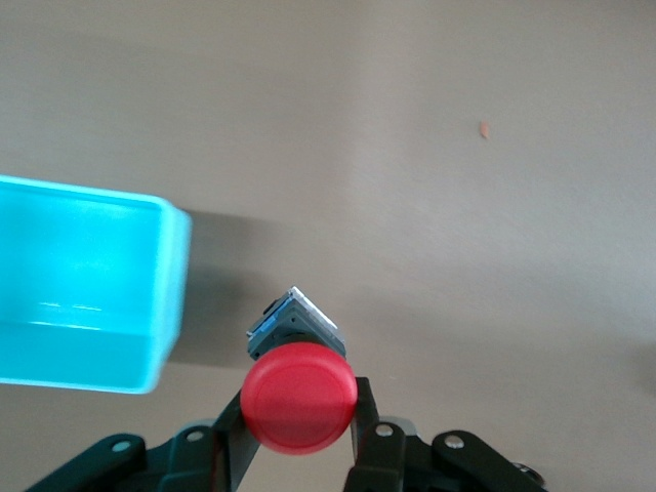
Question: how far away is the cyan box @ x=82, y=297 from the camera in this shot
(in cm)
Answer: 27.2 cm

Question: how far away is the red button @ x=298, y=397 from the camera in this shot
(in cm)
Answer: 12.8 cm

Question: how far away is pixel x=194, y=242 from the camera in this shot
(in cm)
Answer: 27.7 cm

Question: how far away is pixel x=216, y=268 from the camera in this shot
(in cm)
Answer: 28.0 cm

